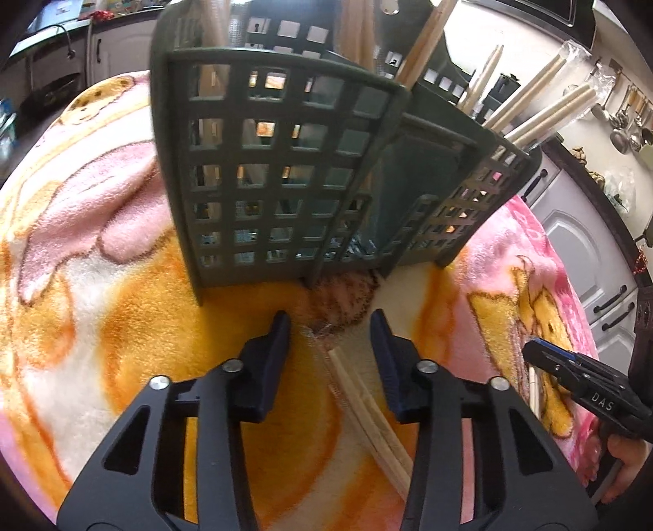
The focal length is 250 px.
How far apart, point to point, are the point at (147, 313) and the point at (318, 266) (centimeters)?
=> 8.7 centimeters
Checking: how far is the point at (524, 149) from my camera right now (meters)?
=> 0.101 meters
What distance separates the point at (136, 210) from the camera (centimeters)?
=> 12.3 centimeters
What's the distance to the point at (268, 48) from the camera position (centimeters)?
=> 8.4 centimeters
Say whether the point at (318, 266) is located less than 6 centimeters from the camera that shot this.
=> no
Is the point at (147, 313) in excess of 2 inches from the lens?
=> yes
